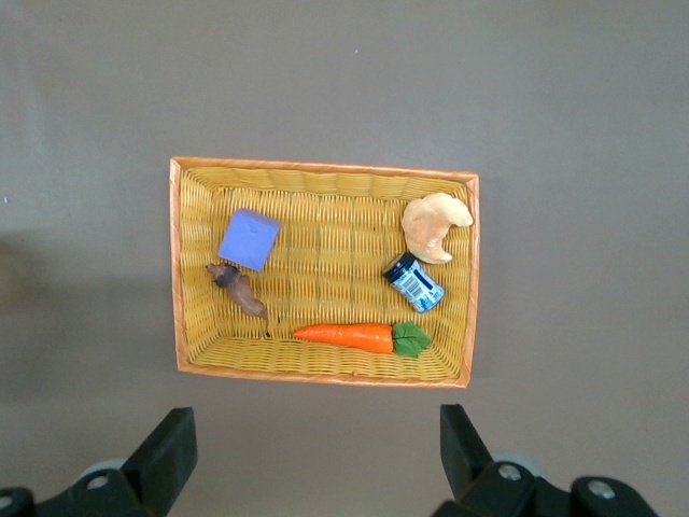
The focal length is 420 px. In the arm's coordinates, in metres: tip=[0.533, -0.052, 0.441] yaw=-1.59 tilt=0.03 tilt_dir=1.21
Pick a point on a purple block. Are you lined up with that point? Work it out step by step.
Purple block: at (252, 232)
Going straight down, the gripper lands at: (345, 269)
Offset right in the image ≈ -0.118 m
Offset up in the image ≈ 0.058 m
Image right, in the arm's axes = (cos(yaw), sin(yaw)) = (cos(-1.59), sin(-1.59)) = (-0.019, -1.000)
Image up, in the arm's axes = (-sin(yaw), cos(yaw)) = (1.000, -0.019)
Move = offset right × image right + offset up × image up = -0.118 × (-0.019, -1.000) + 0.058 × (1.000, -0.019) = (0.060, 0.117) m
New position = tip + move = (0.533, -0.052) + (0.060, 0.117) = (0.593, 0.065) m
Length of the move = √(0.060² + 0.117²) = 0.131 m
Lined up (within 0.02 m)? 0.131 ≥ 0.02, so no
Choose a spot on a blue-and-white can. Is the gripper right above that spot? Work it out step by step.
Blue-and-white can: at (405, 274)
Going straight down, the gripper lands at: (345, 269)
Offset right in the image ≈ 0.080 m
Offset up in the image ≈ -0.002 m
Image right, in the arm's axes = (cos(yaw), sin(yaw)) = (cos(-1.59), sin(-1.59)) = (-0.019, -1.000)
Image up, in the arm's axes = (-sin(yaw), cos(yaw)) = (1.000, -0.019)
Move = offset right × image right + offset up × image up = 0.080 × (-0.019, -1.000) + (-0.002) × (1.000, -0.019) = (-0.004, -0.080) m
New position = tip + move = (0.533, -0.052) + (-0.004, -0.080) = (0.529, -0.132) m
Length of the move = √((-0.004)² + (-0.080)²) = 0.080 m
Lined up (within 0.02 m)? 0.080 ≥ 0.02, so no
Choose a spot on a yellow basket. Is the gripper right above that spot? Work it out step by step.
Yellow basket: at (338, 212)
Going straight down, the gripper lands at: (345, 269)
Offset right in the image ≈ -0.010 m
Offset up in the image ≈ 0.081 m
Image right, in the arm's axes = (cos(yaw), sin(yaw)) = (cos(-1.59), sin(-1.59)) = (-0.019, -1.000)
Image up, in the arm's axes = (-sin(yaw), cos(yaw)) = (1.000, -0.019)
Move = offset right × image right + offset up × image up = -0.010 × (-0.019, -1.000) + 0.081 × (1.000, -0.019) = (0.081, 0.008) m
New position = tip + move = (0.533, -0.052) + (0.081, 0.008) = (0.614, -0.044) m
Length of the move = √(0.081² + 0.008²) = 0.081 m
Lined up (within 0.02 m)? 0.081 ≥ 0.02, so no
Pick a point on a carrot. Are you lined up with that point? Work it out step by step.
Carrot: at (367, 336)
Going straight down, the gripper lands at: (345, 269)
Offset right in the image ≈ 0.029 m
Offset up in the image ≈ -0.092 m
Image right, in the arm's axes = (cos(yaw), sin(yaw)) = (cos(-1.59), sin(-1.59)) = (-0.019, -1.000)
Image up, in the arm's axes = (-sin(yaw), cos(yaw)) = (1.000, -0.019)
Move = offset right × image right + offset up × image up = 0.029 × (-0.019, -1.000) + (-0.092) × (1.000, -0.019) = (-0.093, -0.027) m
New position = tip + move = (0.533, -0.052) + (-0.093, -0.027) = (0.440, -0.079) m
Length of the move = √((-0.093)² + (-0.027)²) = 0.097 m
Lined up (within 0.02 m)? 0.097 ≥ 0.02, so no
